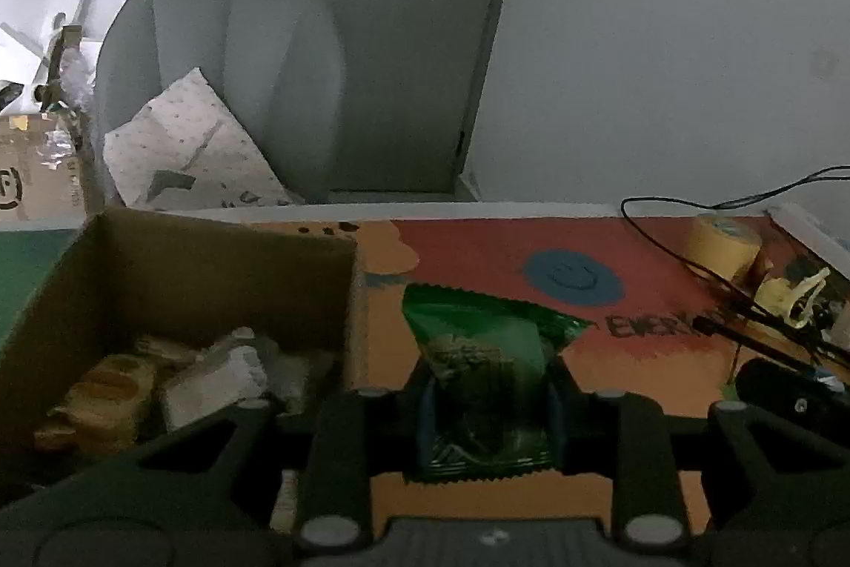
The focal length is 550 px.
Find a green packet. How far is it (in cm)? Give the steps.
Location: (488, 349)
Edges: (468, 478), (499, 298)
Size in pixels = sqrt((499 - 468)^2 + (478 - 298)^2) = 183 px
Real size: about 4.8 cm
Distance = focal length * real size / size in pixels = 550 * 4.8 / 183 = 14.4 cm
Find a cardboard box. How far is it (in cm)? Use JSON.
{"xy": [138, 272], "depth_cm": 26.7}
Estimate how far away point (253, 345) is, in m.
0.260
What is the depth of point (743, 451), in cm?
7.8
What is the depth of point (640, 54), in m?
1.290
